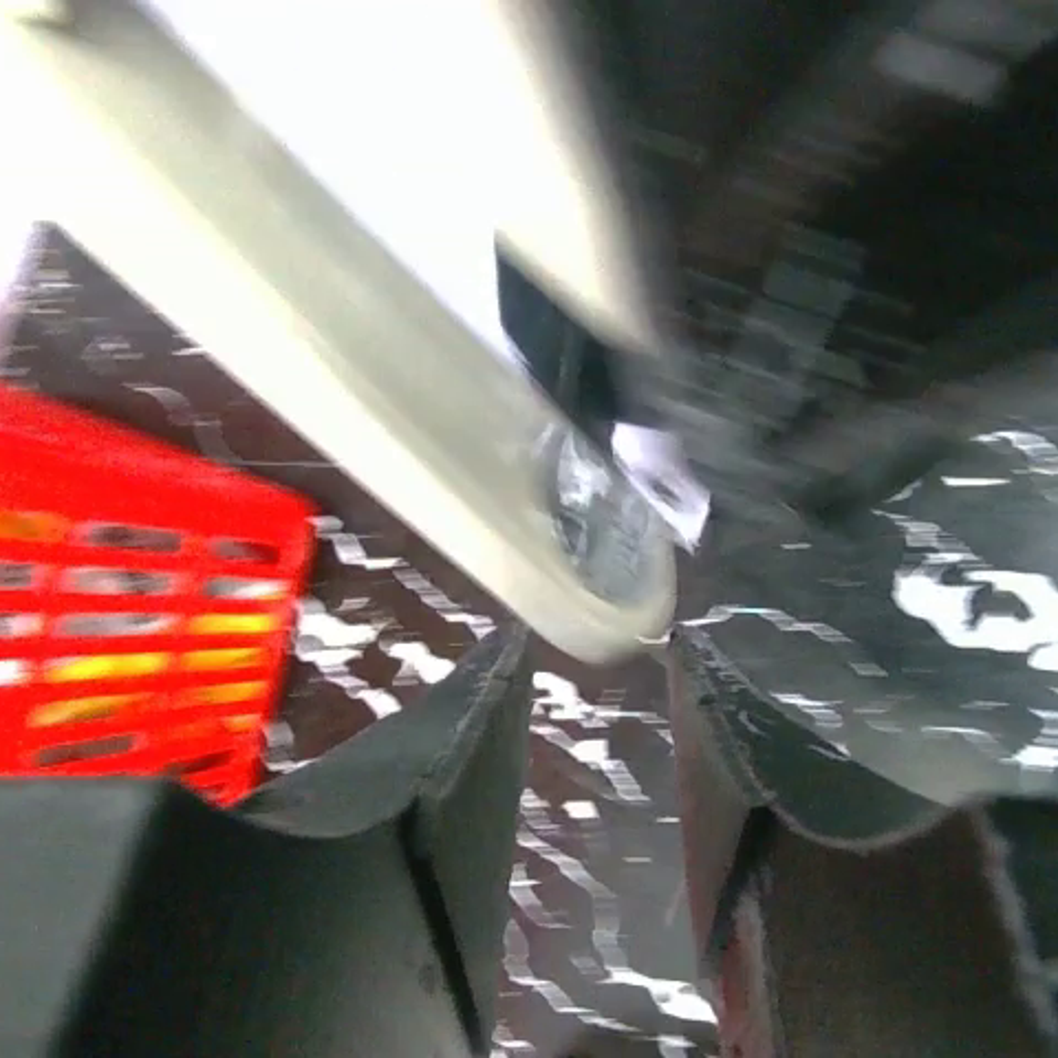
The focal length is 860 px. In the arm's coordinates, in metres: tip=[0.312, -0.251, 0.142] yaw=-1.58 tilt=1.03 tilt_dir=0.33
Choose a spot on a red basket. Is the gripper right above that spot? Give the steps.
Red basket: pixel (98, 578)
Going straight down, the gripper lands at: (803, 633)
Offset right in the image ≈ -0.199 m
Offset up in the image ≈ 0.013 m
Image right, in the arm's axes = (cos(yaw), sin(yaw)) = (cos(-1.58), sin(-1.58)) = (-0.009, -1.000)
Image up, in the arm's axes = (-sin(yaw), cos(yaw)) = (1.000, -0.009)
Move = offset right × image right + offset up × image up = -0.199 × (-0.009, -1.000) + 0.013 × (1.000, -0.009) = (0.015, 0.199) m
Goal = tip + move = (0.312, -0.251) + (0.015, 0.199) = (0.327, -0.052) m
Distance to move = √(0.015² + 0.199²) = 0.200 m
Lined up (within 0.02 m)? 0.200 ≥ 0.02, so no
